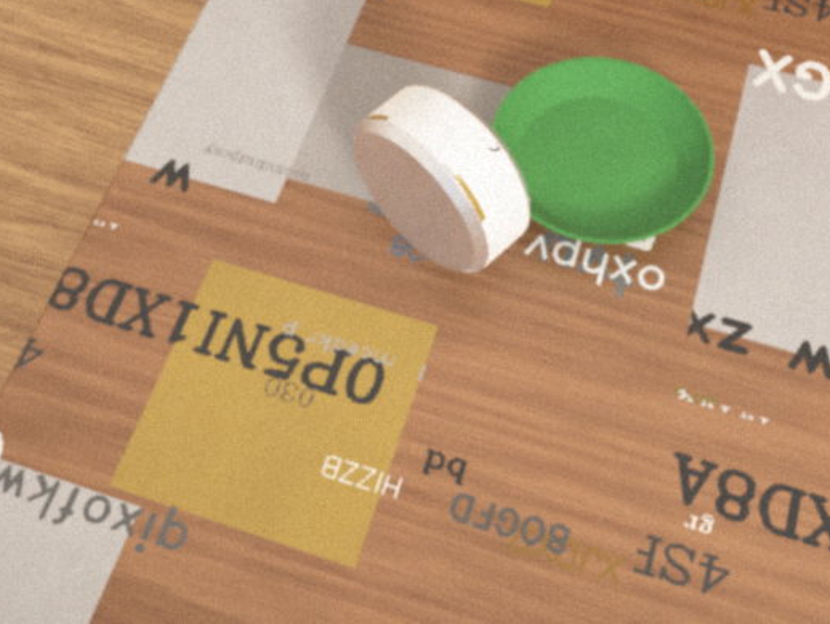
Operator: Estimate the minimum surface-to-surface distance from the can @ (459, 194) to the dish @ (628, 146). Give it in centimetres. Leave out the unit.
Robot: 1.0
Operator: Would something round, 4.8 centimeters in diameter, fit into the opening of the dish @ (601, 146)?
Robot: Yes
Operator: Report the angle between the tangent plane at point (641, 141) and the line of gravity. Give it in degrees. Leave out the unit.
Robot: 90
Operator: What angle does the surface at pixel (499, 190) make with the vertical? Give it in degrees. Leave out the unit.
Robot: 40
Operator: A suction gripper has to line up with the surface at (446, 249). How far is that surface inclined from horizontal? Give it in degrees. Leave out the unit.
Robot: 90
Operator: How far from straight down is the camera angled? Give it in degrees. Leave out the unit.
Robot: 26
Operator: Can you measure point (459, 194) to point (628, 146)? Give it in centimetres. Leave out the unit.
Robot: 13.6
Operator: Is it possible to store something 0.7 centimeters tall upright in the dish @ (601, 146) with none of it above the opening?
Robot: Yes
